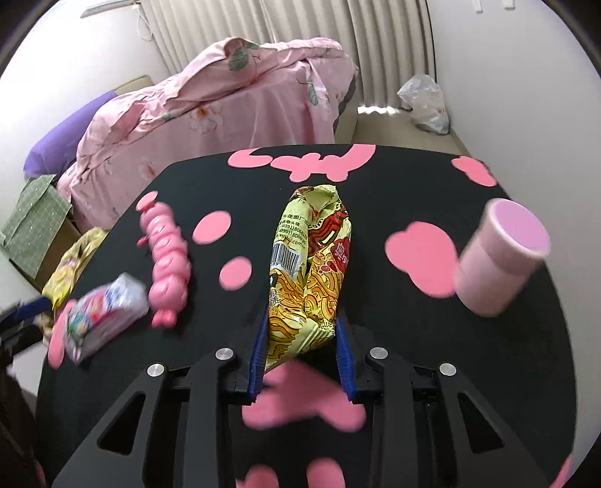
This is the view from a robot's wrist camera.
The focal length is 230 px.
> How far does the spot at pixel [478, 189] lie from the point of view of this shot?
~20.8 centimetres
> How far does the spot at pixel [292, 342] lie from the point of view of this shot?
~10.0 centimetres
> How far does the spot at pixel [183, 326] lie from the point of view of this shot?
~15.0 centimetres
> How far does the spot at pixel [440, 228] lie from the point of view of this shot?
~17.9 centimetres
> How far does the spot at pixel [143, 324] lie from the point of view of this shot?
~15.2 centimetres
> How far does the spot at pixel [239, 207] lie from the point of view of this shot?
~23.3 centimetres
